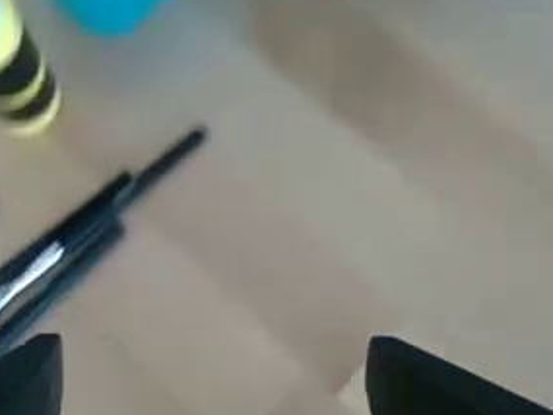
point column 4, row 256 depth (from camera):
26.6 cm.
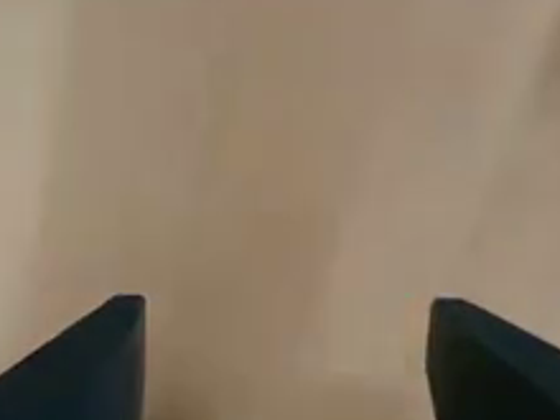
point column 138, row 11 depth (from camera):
22.4 cm.
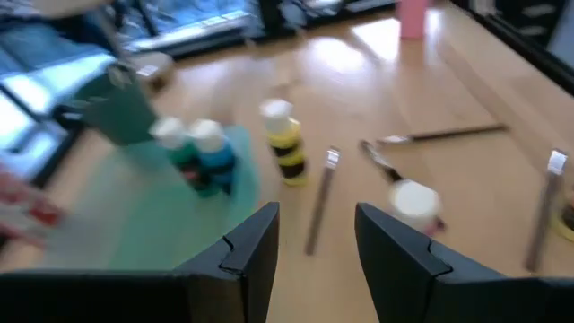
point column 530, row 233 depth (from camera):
24.3 cm.
